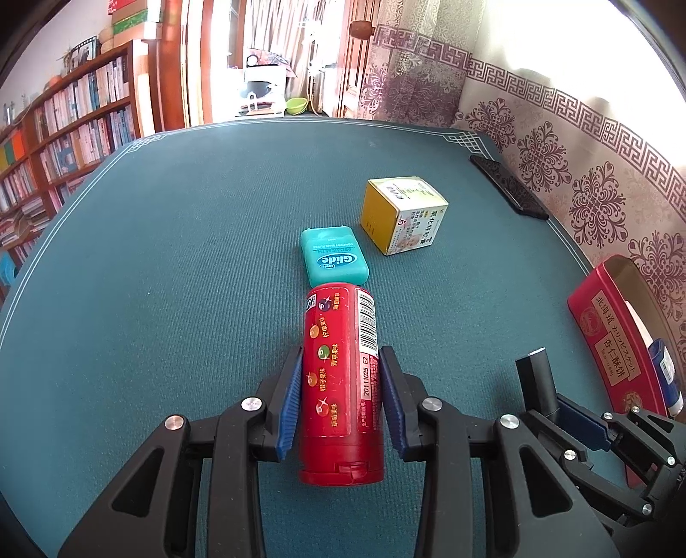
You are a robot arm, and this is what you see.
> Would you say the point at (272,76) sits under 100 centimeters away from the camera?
No.
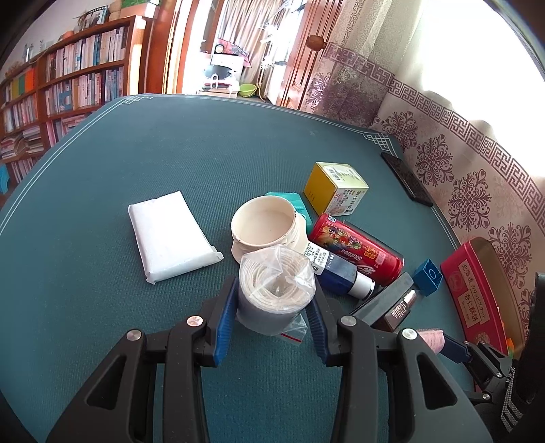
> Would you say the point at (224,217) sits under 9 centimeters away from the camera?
No.
